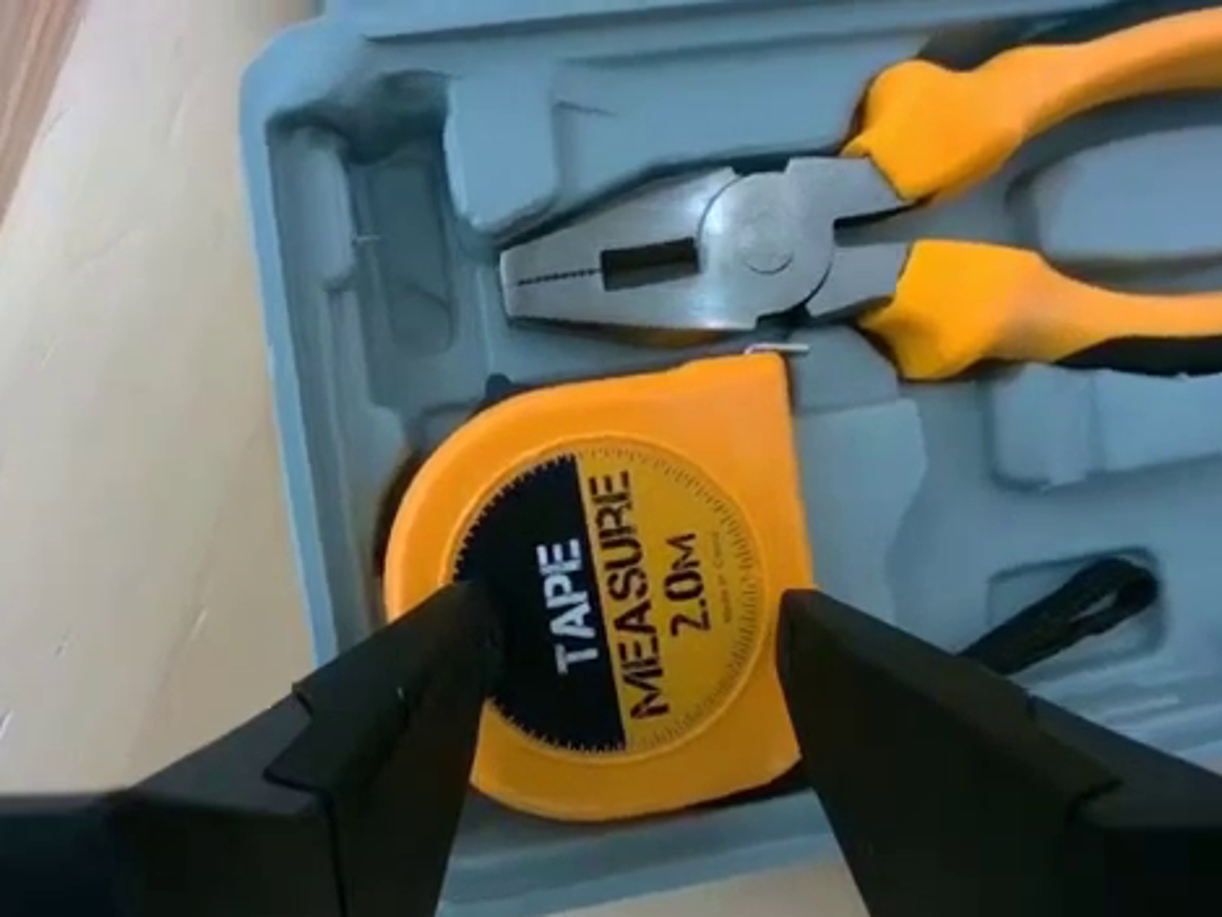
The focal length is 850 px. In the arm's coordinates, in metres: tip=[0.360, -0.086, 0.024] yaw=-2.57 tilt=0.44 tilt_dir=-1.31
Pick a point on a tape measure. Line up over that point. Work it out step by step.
Tape measure: at (605, 498)
Going straight down, the gripper lands at: (648, 623)
Error right in the picture ≈ -0.006 m
Error up in the picture ≈ 0.017 m
Picture right, in the arm's axes = (cos(yaw), sin(yaw)) = (cos(-2.57), sin(-2.57)) = (-0.841, -0.541)
Picture up, in the arm's axes = (-sin(yaw), cos(yaw)) = (0.541, -0.841)
Move = error right * picture right + error up * picture up = -0.006 * (-0.841, -0.541) + 0.017 * (0.541, -0.841) = (0.014, -0.011) m
Goal = tip + move = (0.360, -0.086) + (0.014, -0.011) = (0.374, -0.097) m
Distance to move = sqrt(0.014^2 + (-0.011)^2) = 0.018 m
Lined up before the move (within 0.02 m)? 0.018 < 0.02, so yes
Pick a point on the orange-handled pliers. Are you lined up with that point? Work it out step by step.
Orange-handled pliers: at (710, 251)
Going straight down, the gripper lands at: (648, 623)
Error right in the picture ≈ 0.011 m
Error up in the picture ≈ 0.051 m
Picture right, in the arm's axes = (cos(yaw), sin(yaw)) = (cos(-2.57), sin(-2.57)) = (-0.841, -0.541)
Picture up, in the arm's axes = (-sin(yaw), cos(yaw)) = (0.541, -0.841)
Move = error right * picture right + error up * picture up = 0.011 * (-0.841, -0.541) + 0.051 * (0.541, -0.841) = (0.018, -0.049) m
Goal = tip + move = (0.360, -0.086) + (0.018, -0.049) = (0.378, -0.135) m
Distance to move = sqrt(0.018^2 + (-0.049)^2) = 0.052 m
Lined up (within 0.02 m)? 0.052 >= 0.02, so no
